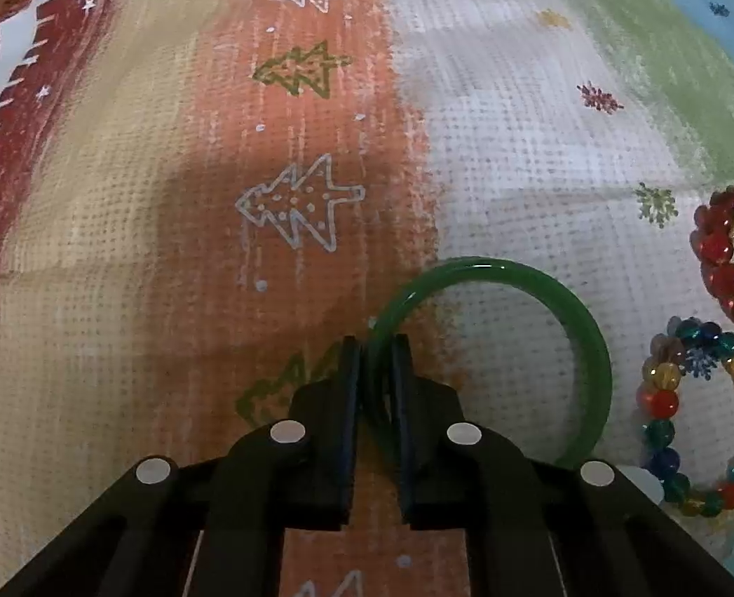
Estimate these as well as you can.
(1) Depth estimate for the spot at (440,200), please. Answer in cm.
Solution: I'd say 13.7 centimetres.
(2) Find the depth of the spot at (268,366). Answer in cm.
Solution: The depth is 12.0 centimetres.
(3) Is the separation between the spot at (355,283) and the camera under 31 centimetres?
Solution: yes
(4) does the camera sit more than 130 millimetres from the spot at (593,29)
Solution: yes
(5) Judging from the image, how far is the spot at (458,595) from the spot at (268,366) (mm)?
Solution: Approximately 83 millimetres.
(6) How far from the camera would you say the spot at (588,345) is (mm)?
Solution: It's roughly 117 millimetres from the lens.
